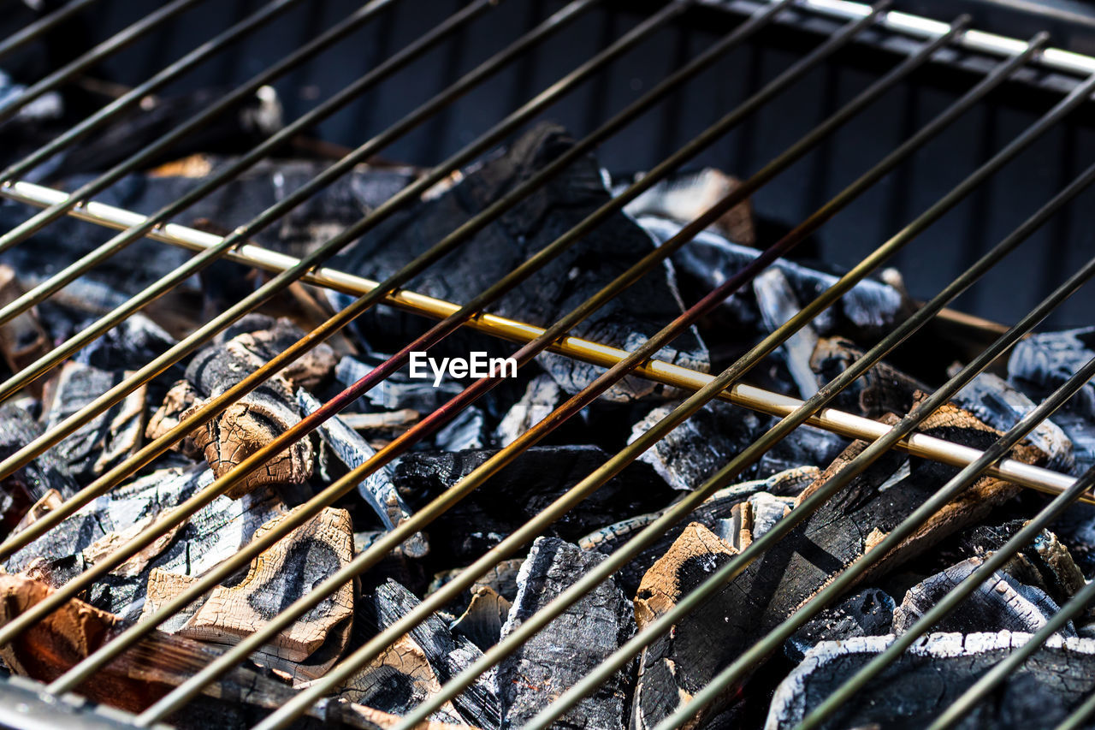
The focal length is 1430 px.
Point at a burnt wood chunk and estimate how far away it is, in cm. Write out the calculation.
Pixel: (526, 242)
Endpoints: (387, 219), (707, 351)
Size in pixels = sqrt((707 - 387)^2 + (351 - 219)^2) = 346 px
Real size ≈ 7.9 cm
Distance from the camera = focal length * real size / size in pixels = 1430 * 7.9 / 346 = 32.7 cm
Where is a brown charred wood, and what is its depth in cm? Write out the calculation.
Pixel: (274, 597)
Endpoints: (145, 611), (351, 584)
Size in pixels = sqrt((351 - 145)^2 + (611 - 584)^2) = 208 px
Real size ≈ 3.8 cm
Distance from the camera = focal length * real size / size in pixels = 1430 * 3.8 / 208 = 26.1 cm
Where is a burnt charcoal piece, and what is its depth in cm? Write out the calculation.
Pixel: (816, 560)
Endpoints: (632, 715), (997, 432)
Size in pixels = sqrt((997 - 632)^2 + (715 - 432)^2) = 462 px
Real size ≈ 8.5 cm
Distance from the camera = focal length * real size / size in pixels = 1430 * 8.5 / 462 = 26.3 cm
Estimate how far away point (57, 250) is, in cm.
36.8
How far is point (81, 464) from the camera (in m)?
0.307
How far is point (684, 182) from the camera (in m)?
0.372
